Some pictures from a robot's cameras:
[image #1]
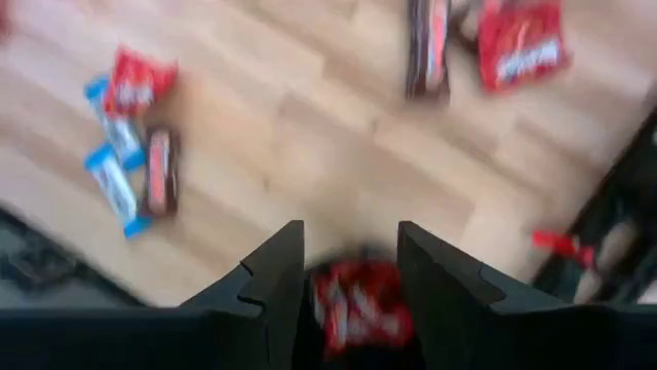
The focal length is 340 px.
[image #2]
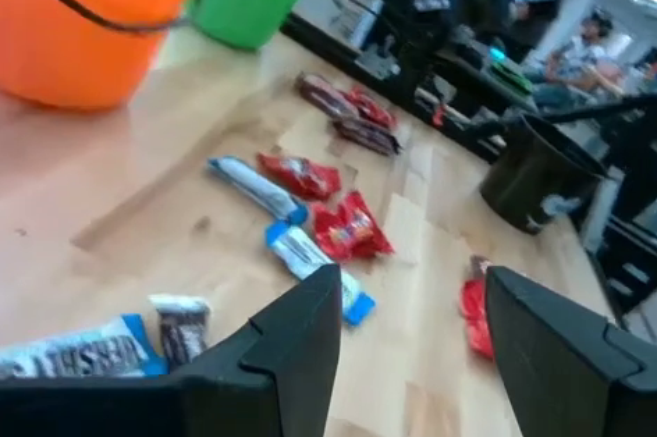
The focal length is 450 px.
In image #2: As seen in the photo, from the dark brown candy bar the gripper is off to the right.
